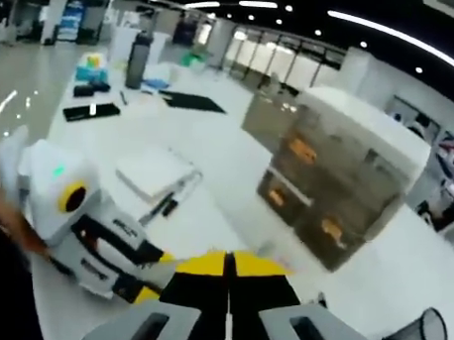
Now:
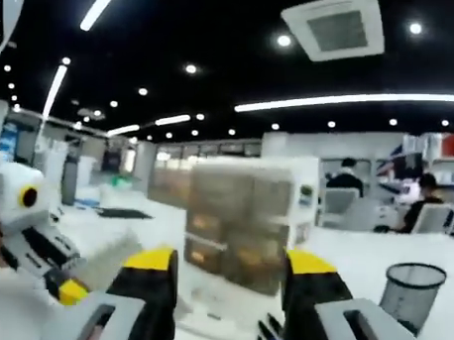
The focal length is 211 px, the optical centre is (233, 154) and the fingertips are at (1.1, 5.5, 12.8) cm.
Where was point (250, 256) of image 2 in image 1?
[334, 227]
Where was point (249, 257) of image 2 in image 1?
[333, 228]
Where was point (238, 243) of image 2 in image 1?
[327, 207]
